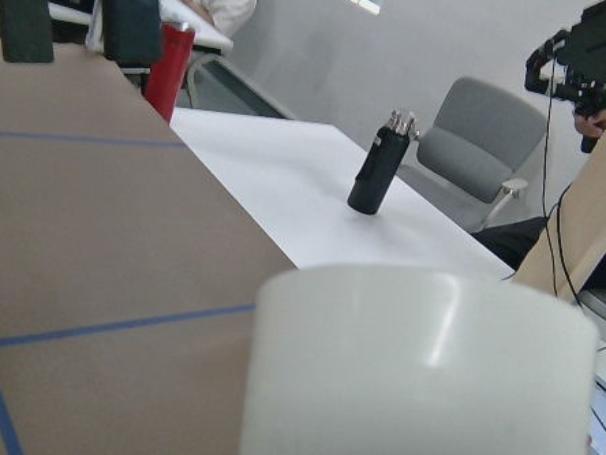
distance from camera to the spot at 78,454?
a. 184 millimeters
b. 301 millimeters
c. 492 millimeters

c

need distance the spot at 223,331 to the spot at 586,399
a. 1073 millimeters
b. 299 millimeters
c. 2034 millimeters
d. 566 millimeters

d

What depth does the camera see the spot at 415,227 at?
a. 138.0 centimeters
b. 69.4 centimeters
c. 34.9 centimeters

a

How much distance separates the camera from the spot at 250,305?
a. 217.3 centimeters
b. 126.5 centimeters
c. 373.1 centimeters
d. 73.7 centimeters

d

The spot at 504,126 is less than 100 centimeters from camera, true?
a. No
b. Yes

a

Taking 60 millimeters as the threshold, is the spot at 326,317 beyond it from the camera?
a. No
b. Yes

b

